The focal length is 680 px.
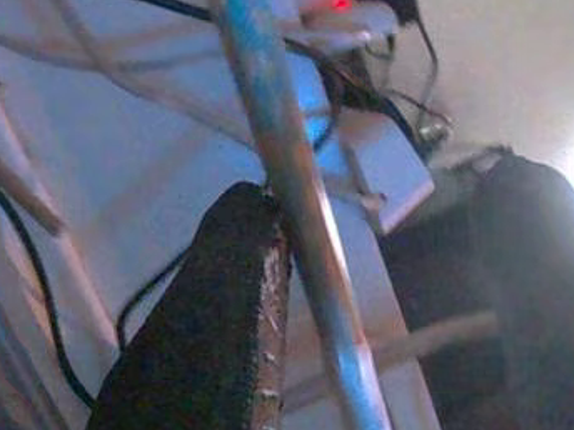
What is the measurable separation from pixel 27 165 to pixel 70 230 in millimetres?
52

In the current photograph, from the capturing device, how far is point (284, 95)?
90mm

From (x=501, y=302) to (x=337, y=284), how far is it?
0.027 metres

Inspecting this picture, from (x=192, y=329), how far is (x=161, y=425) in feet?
0.036

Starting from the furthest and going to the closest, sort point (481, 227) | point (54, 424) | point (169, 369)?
point (54, 424)
point (481, 227)
point (169, 369)

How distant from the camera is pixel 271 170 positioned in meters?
0.095

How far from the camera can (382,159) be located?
17.96 inches

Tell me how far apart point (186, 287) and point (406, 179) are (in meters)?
0.399

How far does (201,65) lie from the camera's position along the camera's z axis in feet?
1.419

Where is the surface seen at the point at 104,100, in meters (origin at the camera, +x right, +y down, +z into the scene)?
(-0.120, -0.075, 0.441)

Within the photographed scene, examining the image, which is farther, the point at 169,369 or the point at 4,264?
the point at 4,264

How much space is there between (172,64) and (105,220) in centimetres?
11.8

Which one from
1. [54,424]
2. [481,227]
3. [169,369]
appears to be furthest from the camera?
[54,424]

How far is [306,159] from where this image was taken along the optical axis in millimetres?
95

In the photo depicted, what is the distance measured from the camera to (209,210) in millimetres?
93

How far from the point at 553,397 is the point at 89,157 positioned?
0.418 m

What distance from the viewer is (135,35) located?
0.423 m

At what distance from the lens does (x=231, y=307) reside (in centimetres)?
7.3

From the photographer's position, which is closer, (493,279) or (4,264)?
(493,279)

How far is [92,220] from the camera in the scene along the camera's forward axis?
46.5cm

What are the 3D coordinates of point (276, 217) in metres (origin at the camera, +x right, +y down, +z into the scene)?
(-0.002, 0.000, 0.092)

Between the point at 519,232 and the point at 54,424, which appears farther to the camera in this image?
the point at 54,424

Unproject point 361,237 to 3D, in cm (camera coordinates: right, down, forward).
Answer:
(5.2, 1.6, 47.2)
